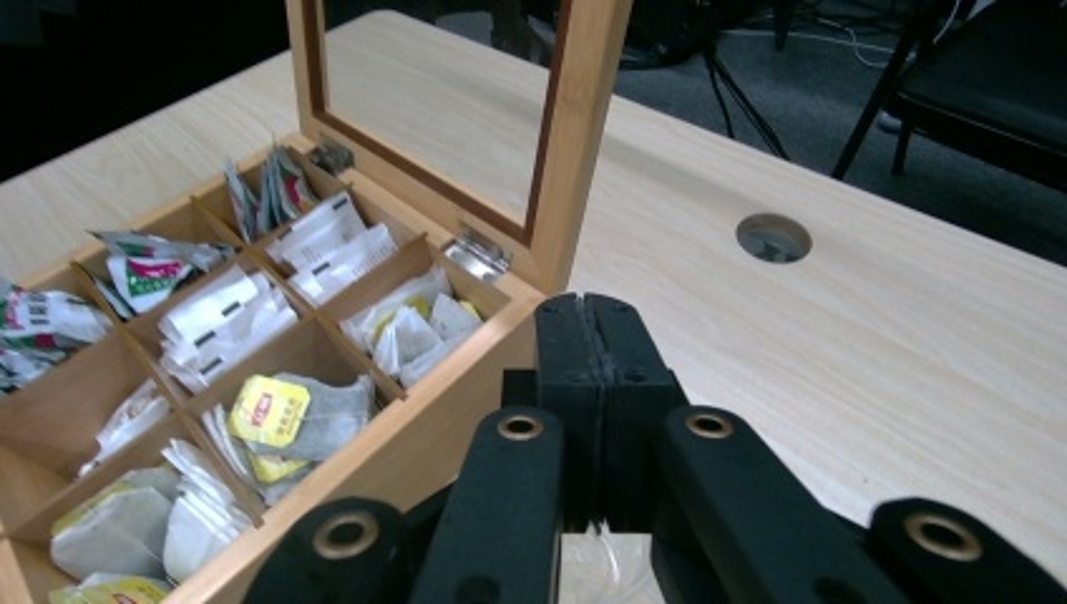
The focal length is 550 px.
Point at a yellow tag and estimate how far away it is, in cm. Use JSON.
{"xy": [273, 398], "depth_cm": 24.7}
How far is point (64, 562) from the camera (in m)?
0.213
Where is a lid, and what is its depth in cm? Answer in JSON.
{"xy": [469, 127], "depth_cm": 27.0}
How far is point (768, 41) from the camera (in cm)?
179.3
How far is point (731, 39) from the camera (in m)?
1.819
